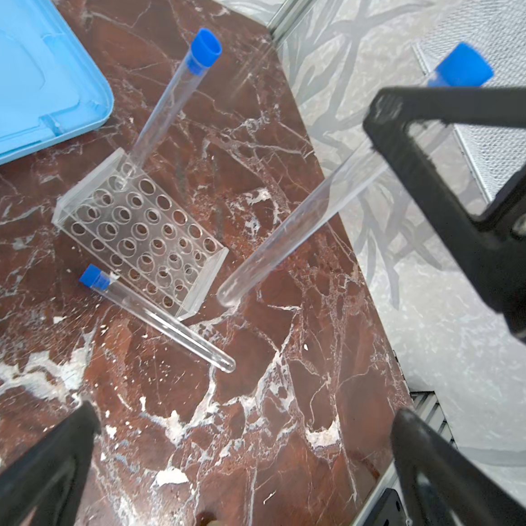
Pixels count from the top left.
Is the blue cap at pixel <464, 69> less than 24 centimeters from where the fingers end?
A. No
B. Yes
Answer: B. Yes
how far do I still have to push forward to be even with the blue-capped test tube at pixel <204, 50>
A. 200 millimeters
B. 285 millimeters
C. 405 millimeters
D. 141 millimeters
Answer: D. 141 millimeters
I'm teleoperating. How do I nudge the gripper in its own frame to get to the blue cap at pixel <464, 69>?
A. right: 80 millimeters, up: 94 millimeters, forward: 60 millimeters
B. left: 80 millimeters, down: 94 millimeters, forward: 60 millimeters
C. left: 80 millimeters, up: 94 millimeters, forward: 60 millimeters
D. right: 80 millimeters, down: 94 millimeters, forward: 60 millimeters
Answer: A. right: 80 millimeters, up: 94 millimeters, forward: 60 millimeters
